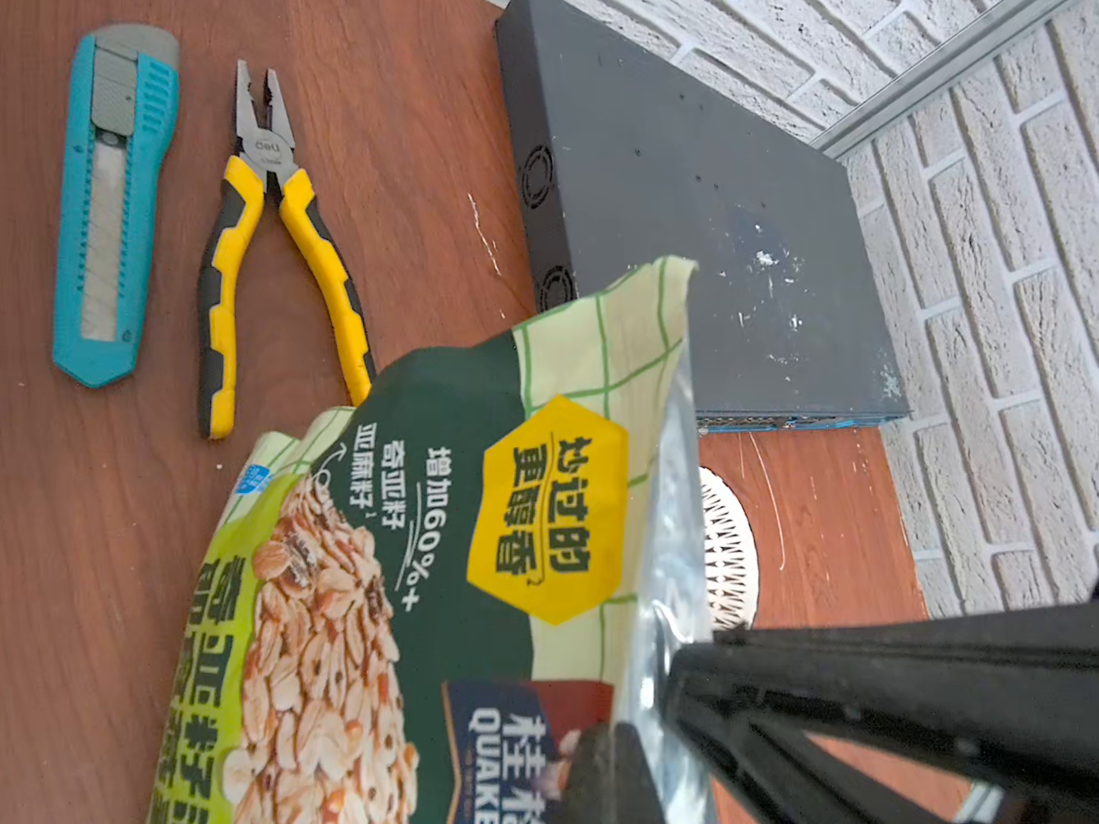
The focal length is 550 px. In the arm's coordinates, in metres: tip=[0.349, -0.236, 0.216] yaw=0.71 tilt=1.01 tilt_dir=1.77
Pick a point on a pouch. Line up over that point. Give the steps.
Pouch: pixel (434, 604)
Spot straight below the gripper: (538, 728)
Offset right in the image ≈ -0.013 m
Offset up in the image ≈ 0.025 m
Image right, in the arm's axes = (cos(yaw), sin(yaw)) = (cos(0.71), sin(0.71)) = (0.758, 0.652)
Image up, in the arm's axes = (-sin(yaw), cos(yaw)) = (-0.652, 0.758)
Move = offset right * image right + offset up * image up = -0.013 * (0.758, 0.652) + 0.025 * (-0.652, 0.758) = (-0.026, 0.010) m
New position = tip + move = (0.349, -0.236) + (-0.026, 0.010) = (0.323, -0.226) m
Length of the move = sqrt((-0.026)^2 + 0.010^2) = 0.028 m
Lined up to begin with (within 0.02 m)? 0.028 >= 0.02, so no
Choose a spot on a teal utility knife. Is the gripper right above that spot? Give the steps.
Teal utility knife: pixel (112, 203)
Spot straight below the gripper: (538, 728)
Offset right in the image ≈ -0.116 m
Offset up in the image ≈ 0.179 m
Image right, in the arm's axes = (cos(yaw), sin(yaw)) = (cos(0.71), sin(0.71)) = (0.758, 0.652)
Image up, in the arm's axes = (-sin(yaw), cos(yaw)) = (-0.652, 0.758)
Move = offset right * image right + offset up * image up = -0.116 * (0.758, 0.652) + 0.179 * (-0.652, 0.758) = (-0.205, 0.060) m
New position = tip + move = (0.349, -0.236) + (-0.205, 0.060) = (0.144, -0.176) m
Length of the move = sqrt((-0.205)^2 + 0.060^2) = 0.214 m
Lined up (within 0.02 m)? 0.214 >= 0.02, so no
